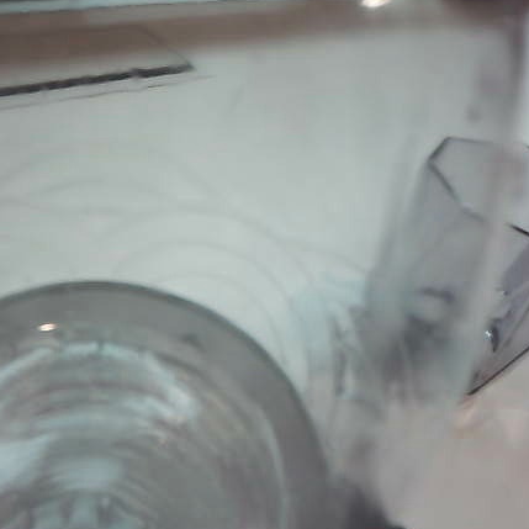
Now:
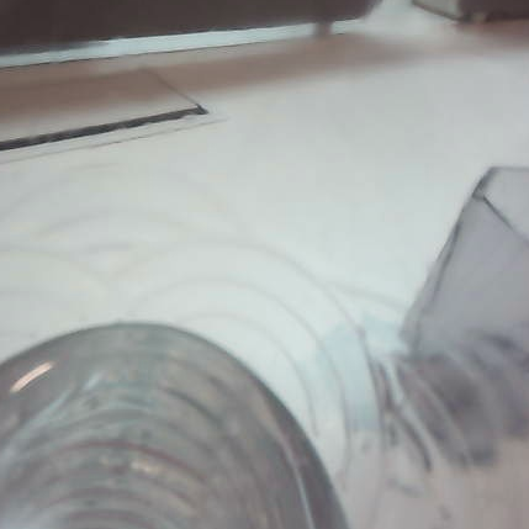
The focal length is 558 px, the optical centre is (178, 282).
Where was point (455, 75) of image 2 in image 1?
[443, 42]
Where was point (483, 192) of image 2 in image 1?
[435, 162]
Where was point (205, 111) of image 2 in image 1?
[190, 67]
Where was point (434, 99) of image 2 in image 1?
[420, 65]
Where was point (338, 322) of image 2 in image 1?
[306, 278]
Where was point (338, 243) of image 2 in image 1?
[313, 204]
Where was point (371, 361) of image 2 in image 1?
[334, 315]
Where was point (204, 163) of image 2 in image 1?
[189, 121]
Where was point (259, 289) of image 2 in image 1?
[235, 245]
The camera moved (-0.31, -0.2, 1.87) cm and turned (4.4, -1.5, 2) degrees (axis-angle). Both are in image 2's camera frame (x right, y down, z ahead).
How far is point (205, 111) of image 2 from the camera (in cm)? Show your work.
Same point in image 1: (190, 67)
Lens distortion: small
Corrected for the turn = (190, 67) rotated by (-4.4, 1.5, -2) degrees = (198, 114)
Disparity in x = 198 - 205 = -7 px, too small to triangulate
Estimated depth: about 49.7 cm
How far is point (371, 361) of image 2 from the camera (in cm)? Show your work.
Same point in image 1: (334, 315)
Lens distortion: small
Corrected for the turn = (334, 315) rotated by (-4.4, 1.5, -2) degrees = (353, 353)
Disparity in x = 353 - 371 = -18 px
Pixels from centre = 353 - 178 = 175 px
Depth = (focal length * move right - pixels from centre * move ahead) / disparity = (558 * (-0.31) - 175 * 1.87) / (-18) = (-172.98 - 327.25) / (-18) = -500.23 / (-18) = 27.8 cm
